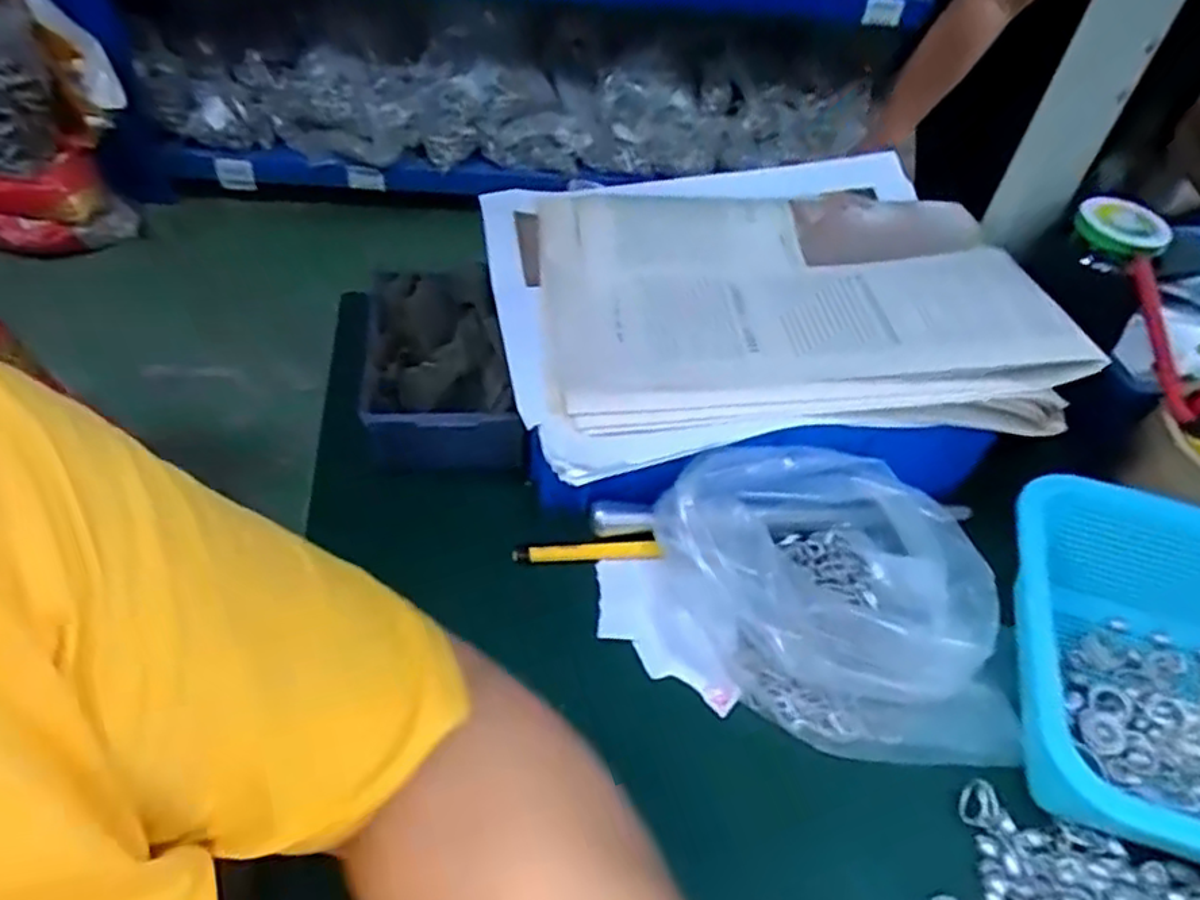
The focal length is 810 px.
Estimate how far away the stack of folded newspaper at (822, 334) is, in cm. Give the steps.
Opposite edges: (551, 381), (1090, 338)
Actual span ≈ 31.6 cm
Apparent span = √((1090 - 551)² + (381 - 338)²) = 541 px
Distance from the camera = focal length · actual span / apparent span = 810 · 31.6 / 541 = 47.3 cm
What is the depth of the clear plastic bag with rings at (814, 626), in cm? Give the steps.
Opposite edges: (672, 596), (998, 596)
Actual span ≈ 17.0 cm
Apparent span = 998 - 672 = 326 px
Distance from the camera = focal length · actual span / apparent span = 810 · 17.0 / 326 = 42.2 cm
